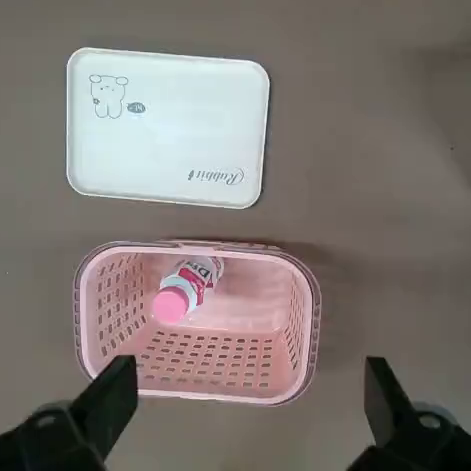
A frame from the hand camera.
What's the forward offset of the bottle near (195, 276) from the fingertips along the tool axis? Measure in metres. 0.329 meters
Looking at this frame, should the TCP go left to align with the bottle near (195, 276)? Return a boolean. true
